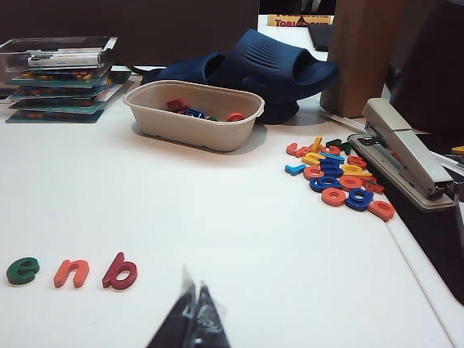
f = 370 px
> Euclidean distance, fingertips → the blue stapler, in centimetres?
The camera can't see the blue stapler from here.
